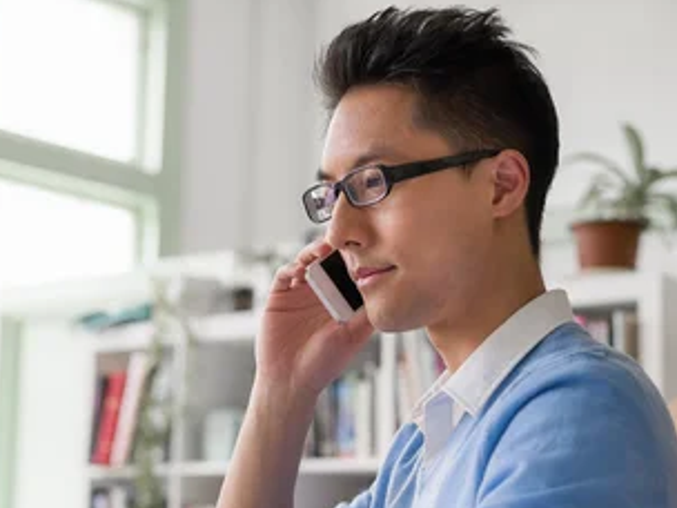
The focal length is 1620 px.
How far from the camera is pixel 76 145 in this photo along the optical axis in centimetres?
706

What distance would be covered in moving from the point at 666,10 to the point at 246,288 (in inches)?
88.5

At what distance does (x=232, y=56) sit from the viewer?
302 inches

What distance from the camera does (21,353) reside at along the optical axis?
630 centimetres

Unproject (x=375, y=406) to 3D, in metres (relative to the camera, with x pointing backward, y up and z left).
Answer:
(-4.97, -0.47, -0.11)

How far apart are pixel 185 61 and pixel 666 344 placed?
352 centimetres

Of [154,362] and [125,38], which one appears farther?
[125,38]

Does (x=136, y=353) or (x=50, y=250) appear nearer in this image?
(x=136, y=353)

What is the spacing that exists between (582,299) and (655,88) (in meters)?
2.13

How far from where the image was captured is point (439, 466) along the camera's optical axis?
59.1 inches

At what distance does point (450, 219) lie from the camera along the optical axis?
156cm

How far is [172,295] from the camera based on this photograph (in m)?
5.48

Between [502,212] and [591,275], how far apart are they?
10.3ft

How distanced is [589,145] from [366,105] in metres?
5.24

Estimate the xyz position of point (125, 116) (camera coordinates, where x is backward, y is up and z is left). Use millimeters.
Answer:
(-7315, 619, 960)

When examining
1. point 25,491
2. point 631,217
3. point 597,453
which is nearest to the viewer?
point 597,453

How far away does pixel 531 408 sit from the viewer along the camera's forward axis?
1.33 m

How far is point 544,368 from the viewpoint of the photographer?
1381 mm

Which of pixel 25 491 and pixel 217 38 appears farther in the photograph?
pixel 217 38

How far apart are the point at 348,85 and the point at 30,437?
4.80 m

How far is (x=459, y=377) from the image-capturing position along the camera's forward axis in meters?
1.50

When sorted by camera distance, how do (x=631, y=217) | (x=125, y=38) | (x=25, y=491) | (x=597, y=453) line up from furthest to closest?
(x=125, y=38) > (x=25, y=491) > (x=631, y=217) > (x=597, y=453)

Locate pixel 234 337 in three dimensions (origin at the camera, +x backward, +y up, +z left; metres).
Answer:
(-5.32, -0.27, 0.34)
